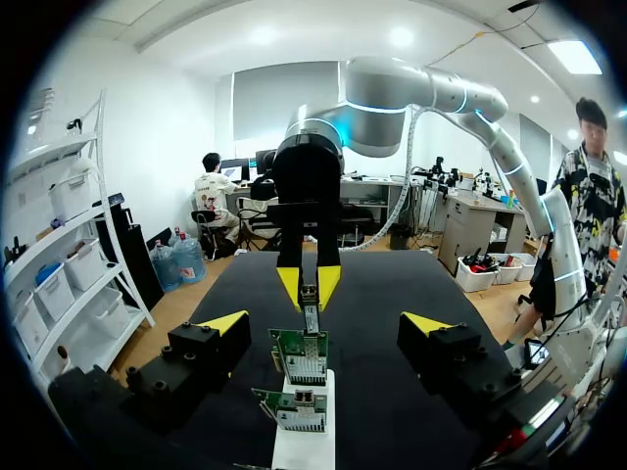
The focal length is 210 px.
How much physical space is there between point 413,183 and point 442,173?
0.626 meters

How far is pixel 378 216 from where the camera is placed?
2.795m

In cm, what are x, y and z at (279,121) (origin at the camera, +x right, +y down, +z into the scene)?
(-64.2, -172.9, 263.5)

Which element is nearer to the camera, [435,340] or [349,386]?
[435,340]

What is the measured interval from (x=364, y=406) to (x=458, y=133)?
11.529 ft

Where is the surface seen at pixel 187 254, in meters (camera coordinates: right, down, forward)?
(-1.253, 0.135, 1.606)

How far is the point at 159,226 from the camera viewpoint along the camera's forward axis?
180.8 cm

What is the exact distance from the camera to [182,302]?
1441mm

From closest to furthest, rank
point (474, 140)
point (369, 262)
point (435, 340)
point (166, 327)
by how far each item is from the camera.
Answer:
point (435, 340) < point (369, 262) < point (166, 327) < point (474, 140)

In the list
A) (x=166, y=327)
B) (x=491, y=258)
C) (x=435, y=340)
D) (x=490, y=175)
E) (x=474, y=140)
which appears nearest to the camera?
(x=435, y=340)

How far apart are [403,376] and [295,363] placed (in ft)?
0.628

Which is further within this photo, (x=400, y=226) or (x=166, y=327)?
(x=400, y=226)

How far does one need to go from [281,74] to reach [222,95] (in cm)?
102.6

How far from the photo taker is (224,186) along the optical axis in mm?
2001

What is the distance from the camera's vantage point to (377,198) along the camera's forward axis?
9.111ft

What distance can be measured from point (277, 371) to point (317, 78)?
3262 millimetres

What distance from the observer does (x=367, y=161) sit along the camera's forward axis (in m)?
2.735

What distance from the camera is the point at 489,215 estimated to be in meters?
1.507

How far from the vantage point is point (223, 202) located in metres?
2.070

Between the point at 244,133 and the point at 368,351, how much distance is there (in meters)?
3.296

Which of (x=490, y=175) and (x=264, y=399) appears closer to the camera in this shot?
(x=264, y=399)

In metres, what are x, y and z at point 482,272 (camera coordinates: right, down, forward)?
(1.424, 0.298, 1.427)

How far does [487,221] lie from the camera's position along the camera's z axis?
1.527m
